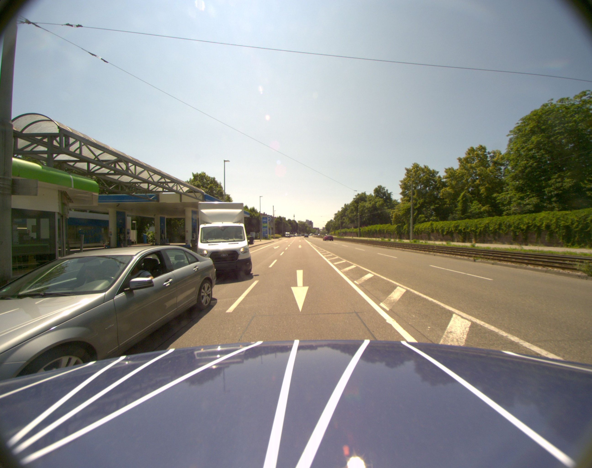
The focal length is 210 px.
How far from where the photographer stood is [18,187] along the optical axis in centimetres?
625

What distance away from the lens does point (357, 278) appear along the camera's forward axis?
7.66m

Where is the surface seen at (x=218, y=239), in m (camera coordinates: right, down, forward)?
(-3.53, 0.16, 9.26)

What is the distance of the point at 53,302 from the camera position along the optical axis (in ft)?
10.2

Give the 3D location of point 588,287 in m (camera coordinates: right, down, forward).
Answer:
(8.69, 1.51, 6.19)

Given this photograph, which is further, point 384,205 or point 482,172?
point 384,205

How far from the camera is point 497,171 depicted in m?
33.2

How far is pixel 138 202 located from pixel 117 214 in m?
7.88

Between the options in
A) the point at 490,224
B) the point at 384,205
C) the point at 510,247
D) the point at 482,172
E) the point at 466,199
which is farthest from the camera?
the point at 384,205

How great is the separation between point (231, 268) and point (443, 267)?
954cm

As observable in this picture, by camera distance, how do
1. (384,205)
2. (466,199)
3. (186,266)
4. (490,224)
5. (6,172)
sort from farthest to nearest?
(384,205) → (466,199) → (490,224) → (6,172) → (186,266)

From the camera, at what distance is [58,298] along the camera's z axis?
313cm

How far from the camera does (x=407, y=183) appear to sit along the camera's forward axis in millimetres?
44193

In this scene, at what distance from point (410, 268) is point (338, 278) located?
414 cm

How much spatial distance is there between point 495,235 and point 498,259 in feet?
44.6

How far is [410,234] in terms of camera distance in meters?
39.2

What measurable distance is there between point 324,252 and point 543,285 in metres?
12.6

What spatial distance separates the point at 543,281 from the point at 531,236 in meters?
18.1

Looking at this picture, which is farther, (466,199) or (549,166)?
(466,199)

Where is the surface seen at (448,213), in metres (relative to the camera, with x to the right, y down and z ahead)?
(26.78, -4.00, 36.75)

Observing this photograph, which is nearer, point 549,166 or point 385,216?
point 549,166

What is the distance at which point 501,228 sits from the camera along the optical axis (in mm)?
21589

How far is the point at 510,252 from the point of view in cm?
1538
